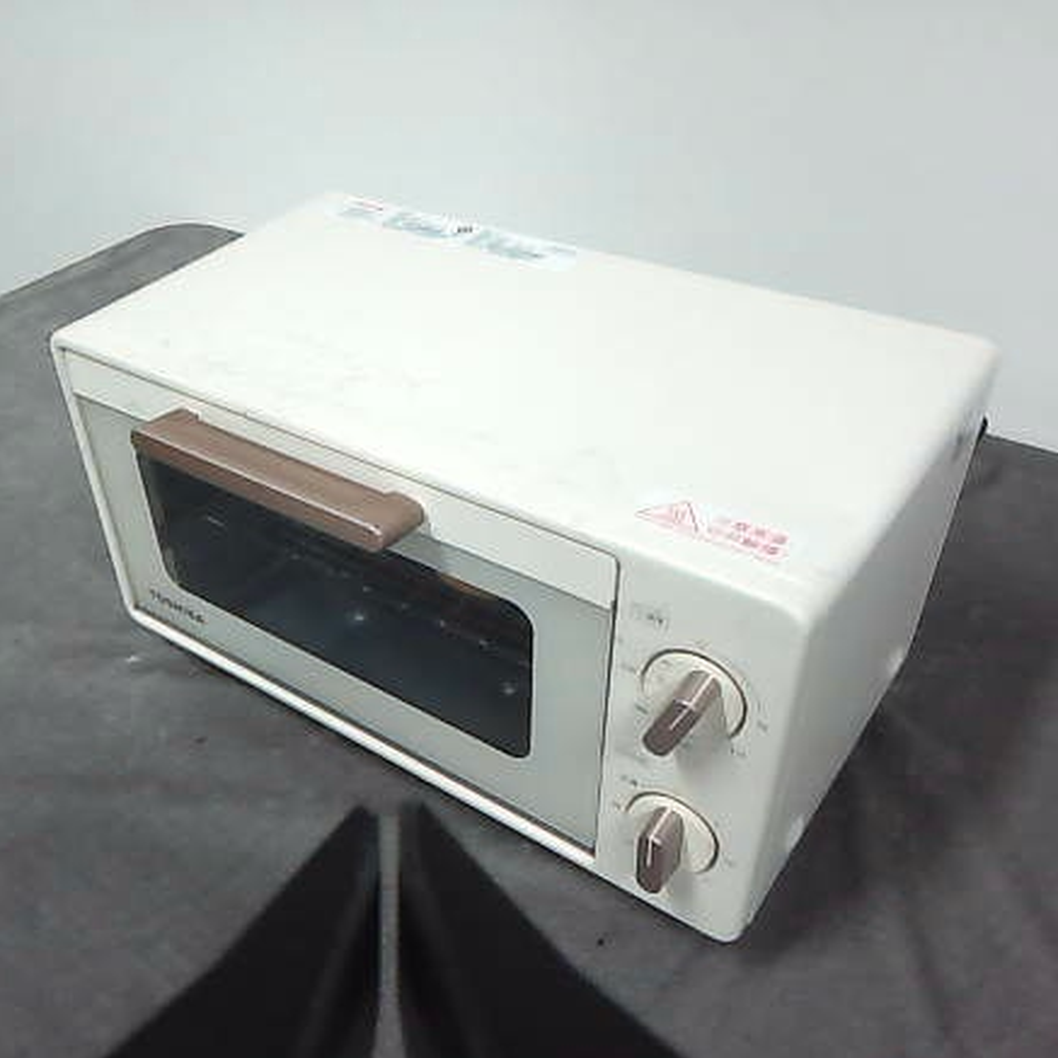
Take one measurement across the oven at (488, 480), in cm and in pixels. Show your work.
Real size ~ 26.8 cm
Edges: (347, 737), (611, 258)
Size in pixels = sqrt((611 - 347)**2 + (737 - 258)**2) = 547 px
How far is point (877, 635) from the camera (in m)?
0.442
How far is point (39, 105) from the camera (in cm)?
116.4
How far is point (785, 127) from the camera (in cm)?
73.1
